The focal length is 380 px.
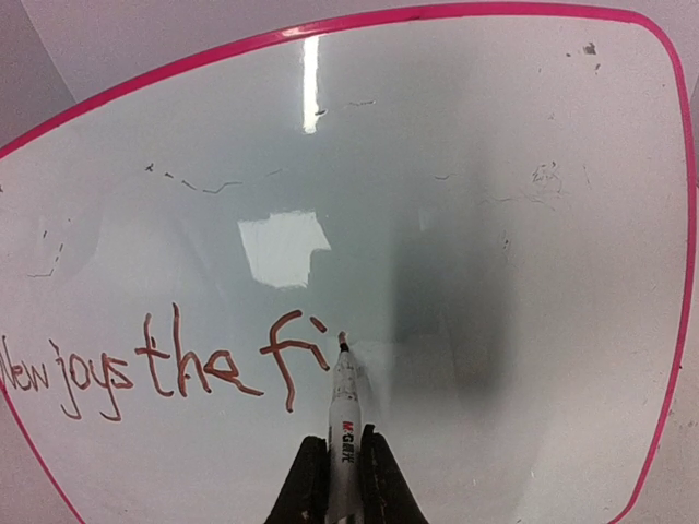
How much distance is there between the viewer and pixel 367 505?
0.07 meters

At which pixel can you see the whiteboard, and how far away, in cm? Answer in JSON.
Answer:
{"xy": [525, 217], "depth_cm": 12.7}

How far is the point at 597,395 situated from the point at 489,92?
0.475 feet

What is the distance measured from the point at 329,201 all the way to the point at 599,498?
23.5 cm

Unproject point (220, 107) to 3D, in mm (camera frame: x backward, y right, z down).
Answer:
(-123, -44, -57)

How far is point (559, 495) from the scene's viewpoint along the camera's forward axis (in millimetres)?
162

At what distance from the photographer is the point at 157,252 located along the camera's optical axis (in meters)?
0.14

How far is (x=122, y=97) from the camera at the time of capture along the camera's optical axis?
0.415 feet

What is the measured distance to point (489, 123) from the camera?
0.12 meters

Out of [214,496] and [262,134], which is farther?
[214,496]

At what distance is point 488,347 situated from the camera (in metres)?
0.14

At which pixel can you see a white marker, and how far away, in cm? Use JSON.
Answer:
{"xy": [343, 426], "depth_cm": 9.1}

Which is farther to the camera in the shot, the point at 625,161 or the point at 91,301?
the point at 91,301

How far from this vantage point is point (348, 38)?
11.5 centimetres

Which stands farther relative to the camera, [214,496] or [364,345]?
[214,496]

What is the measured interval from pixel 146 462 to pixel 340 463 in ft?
0.50

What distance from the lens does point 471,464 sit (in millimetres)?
156

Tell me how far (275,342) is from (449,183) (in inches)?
3.47

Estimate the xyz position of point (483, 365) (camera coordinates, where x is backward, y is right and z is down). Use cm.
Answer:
(-14.2, 5.7, 4.1)
